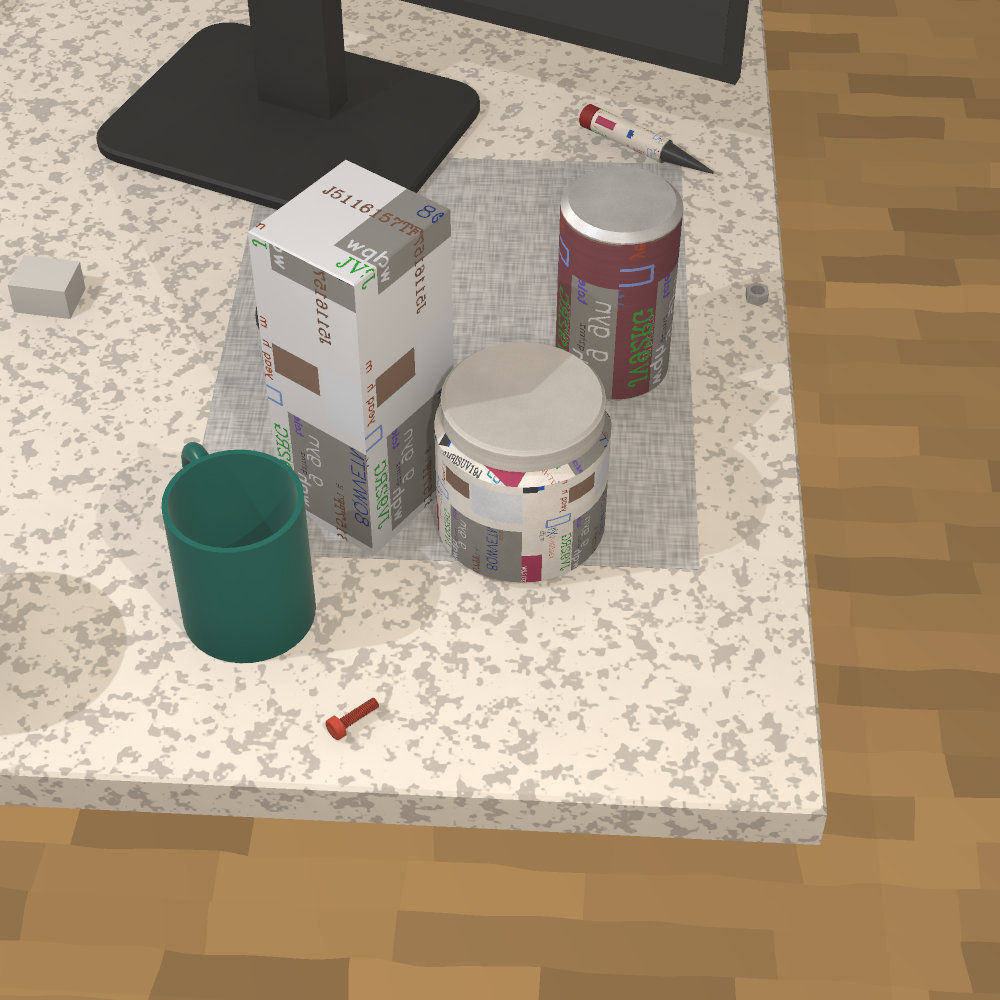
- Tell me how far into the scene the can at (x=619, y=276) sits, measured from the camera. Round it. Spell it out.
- thirty-eight inches
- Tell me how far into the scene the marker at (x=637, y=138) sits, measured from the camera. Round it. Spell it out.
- forty-seven inches
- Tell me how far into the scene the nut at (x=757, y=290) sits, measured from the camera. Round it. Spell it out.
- forty-four inches
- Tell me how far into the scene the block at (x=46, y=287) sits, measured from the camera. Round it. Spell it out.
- forty-three inches
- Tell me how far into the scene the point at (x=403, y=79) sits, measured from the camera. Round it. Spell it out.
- forty-nine inches
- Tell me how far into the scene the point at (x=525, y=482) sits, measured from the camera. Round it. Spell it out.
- thirty-five inches
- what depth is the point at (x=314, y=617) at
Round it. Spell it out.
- thirty-seven inches
